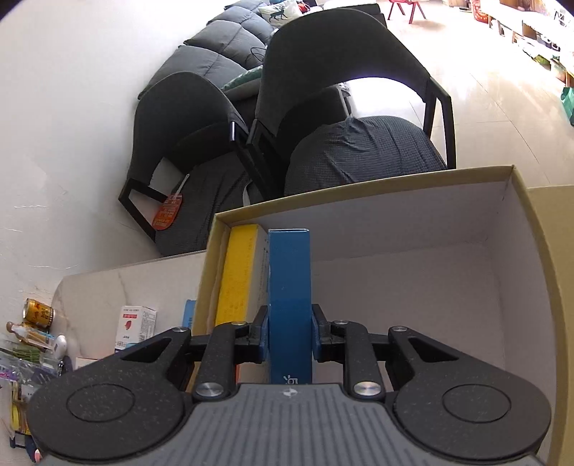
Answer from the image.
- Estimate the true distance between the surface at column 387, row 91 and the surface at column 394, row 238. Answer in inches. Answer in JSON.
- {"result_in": 65.9}
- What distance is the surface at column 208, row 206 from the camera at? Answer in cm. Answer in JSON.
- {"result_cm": 87.7}
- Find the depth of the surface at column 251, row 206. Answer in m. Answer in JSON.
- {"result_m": 0.208}
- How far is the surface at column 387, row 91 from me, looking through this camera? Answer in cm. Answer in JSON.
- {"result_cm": 145.1}
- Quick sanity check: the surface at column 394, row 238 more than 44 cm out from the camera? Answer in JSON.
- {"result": false}
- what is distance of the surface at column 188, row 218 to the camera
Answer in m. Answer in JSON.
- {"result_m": 0.894}
